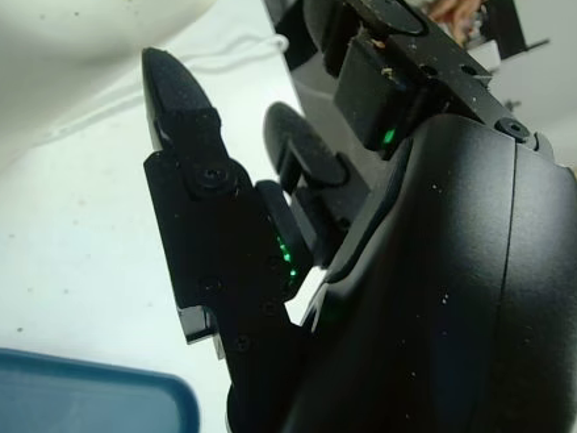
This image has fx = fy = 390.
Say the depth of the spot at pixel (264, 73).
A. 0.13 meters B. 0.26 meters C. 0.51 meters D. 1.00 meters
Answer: C
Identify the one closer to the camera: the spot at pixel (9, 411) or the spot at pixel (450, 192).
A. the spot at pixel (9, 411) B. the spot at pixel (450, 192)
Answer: B
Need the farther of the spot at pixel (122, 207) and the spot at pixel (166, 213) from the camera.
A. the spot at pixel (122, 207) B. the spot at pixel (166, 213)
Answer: A
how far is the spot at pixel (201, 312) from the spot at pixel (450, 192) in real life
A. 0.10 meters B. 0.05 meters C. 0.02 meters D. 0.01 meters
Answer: B
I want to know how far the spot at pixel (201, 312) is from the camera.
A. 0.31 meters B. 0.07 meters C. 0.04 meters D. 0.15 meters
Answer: B
